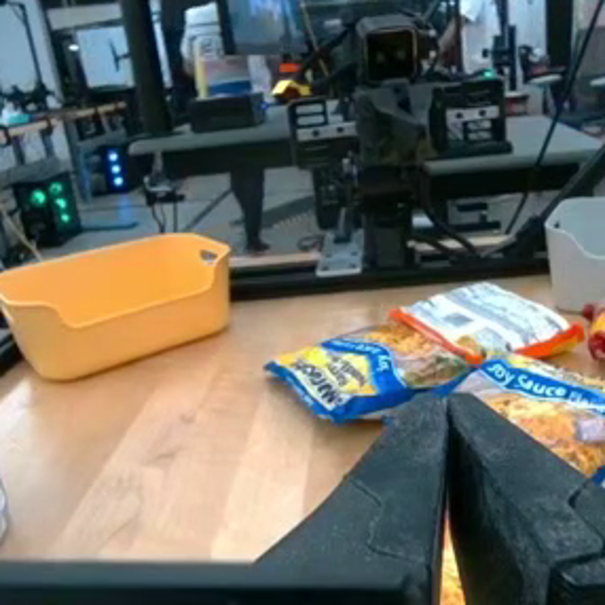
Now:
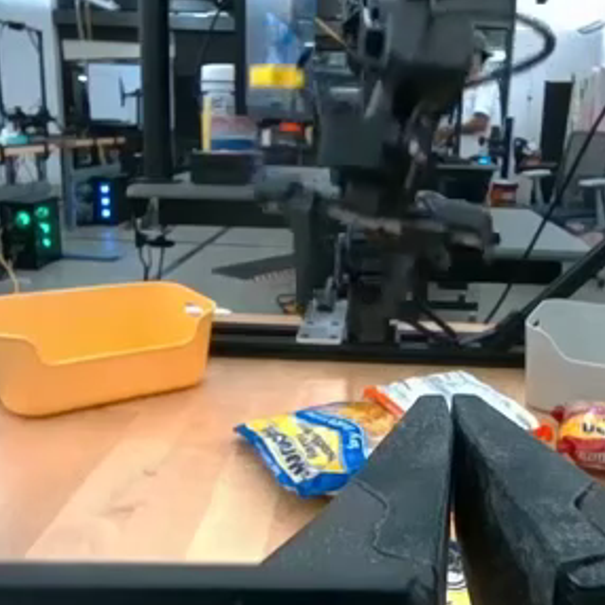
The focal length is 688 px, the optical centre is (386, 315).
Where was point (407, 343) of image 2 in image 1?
[428, 263]
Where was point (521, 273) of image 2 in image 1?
[537, 180]
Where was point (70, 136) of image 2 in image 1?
[71, 108]
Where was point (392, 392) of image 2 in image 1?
[417, 311]
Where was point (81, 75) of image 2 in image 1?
[71, 44]
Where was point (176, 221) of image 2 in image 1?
[184, 173]
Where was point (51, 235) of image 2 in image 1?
[68, 210]
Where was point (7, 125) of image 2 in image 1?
[7, 105]
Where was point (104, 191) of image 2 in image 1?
[113, 159]
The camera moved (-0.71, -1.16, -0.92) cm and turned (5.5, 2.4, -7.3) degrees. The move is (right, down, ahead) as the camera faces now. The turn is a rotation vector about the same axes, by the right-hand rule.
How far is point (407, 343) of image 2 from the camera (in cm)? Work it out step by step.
In image 1: (428, 263)
Lens distortion: small
Without the rotation = (428, 263) rotated by (-5.5, -2.4, 7.3) degrees = (401, 333)
Parallax in y = 333 - 343 = -10 px
Pixels from centre = 333 - 315 = 18 px
Depth = (focal length · move down - pixels from centre · move ahead) / parallax = (688 · (-1.16) - 18 · (-0.92)) / (-10) = (-798.08 - (-16.56)) / (-10) = -781.52 / (-10) = 78.2 cm
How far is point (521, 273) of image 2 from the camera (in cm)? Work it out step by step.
In image 1: (537, 180)
Lens distortion: small
Without the rotation = (537, 180) rotated by (-5.5, -2.4, 7.3) degrees = (517, 266)
Parallax in y = 266 - 273 = -7 px, too small to triangulate
Estimated depth ≈ 112.9 cm
